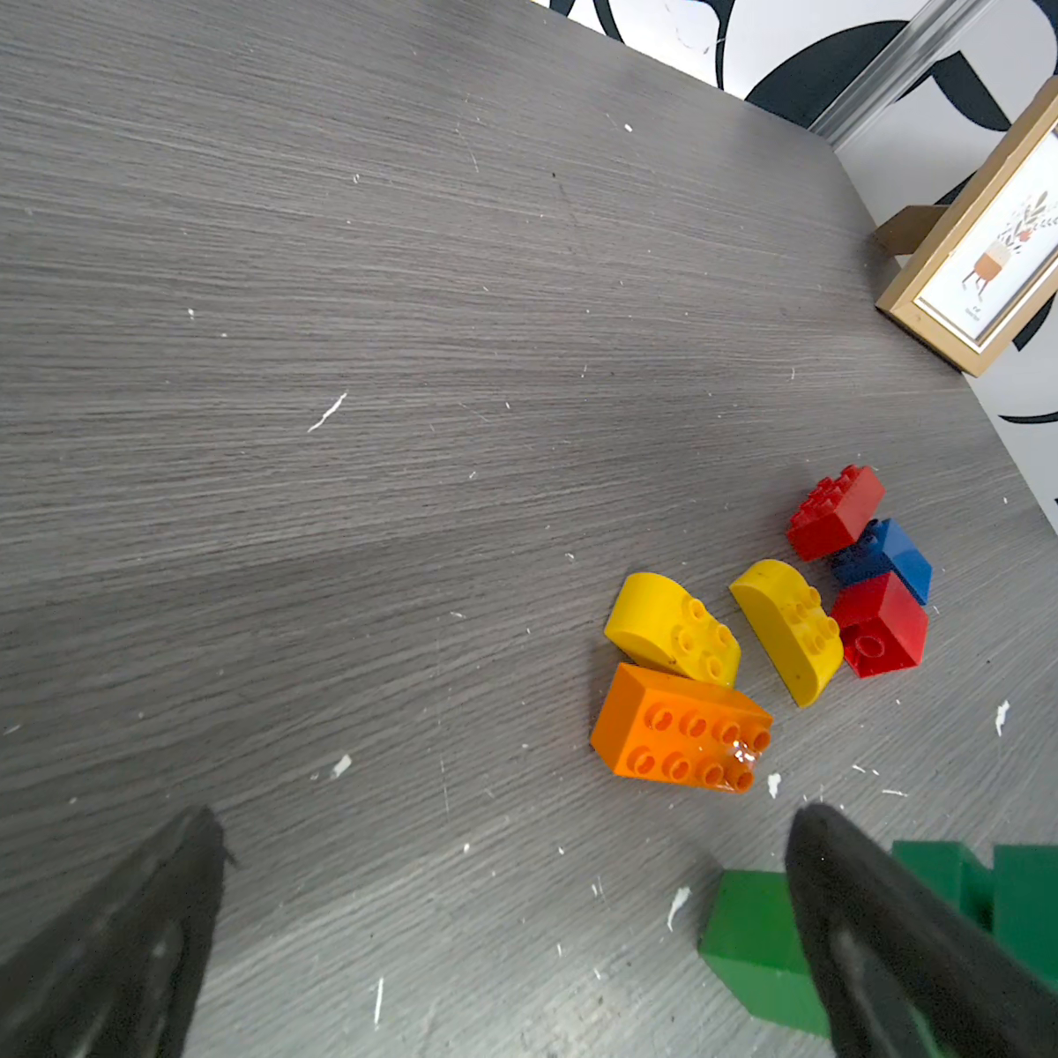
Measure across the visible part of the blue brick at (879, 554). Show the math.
Physical span ≈ 5.0 cm
Opposite edges: (848, 547), (931, 568)
Span in the image = √((931 − 848)² + (568 − 547)²) = 86 px
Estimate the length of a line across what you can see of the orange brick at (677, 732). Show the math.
Physical span ≈ 6.4 cm
Opposite edges: (600, 714), (761, 752)
Span in the image = √((761 − 600)² + (752 − 714)²) = 165 px
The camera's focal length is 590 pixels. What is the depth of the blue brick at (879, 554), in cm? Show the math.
Depth = focal length × physical span / span in the image = 590 × 5.0 / 86 = 34.3 cm
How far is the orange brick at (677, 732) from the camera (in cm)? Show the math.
Depth = focal length × physical span / span in the image = 590 × 6.4 / 165 = 22.9 cm
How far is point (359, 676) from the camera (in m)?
0.190
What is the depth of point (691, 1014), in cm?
20.1
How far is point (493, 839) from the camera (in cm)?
19.1
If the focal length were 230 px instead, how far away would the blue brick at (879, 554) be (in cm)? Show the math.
Depth = focal length × physical span / span in the image = 230 × 5.0 / 86 = 13.4 cm
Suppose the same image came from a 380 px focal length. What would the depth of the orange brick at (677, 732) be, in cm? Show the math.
Depth = focal length × physical span / span in the image = 380 × 6.4 / 165 = 14.7 cm
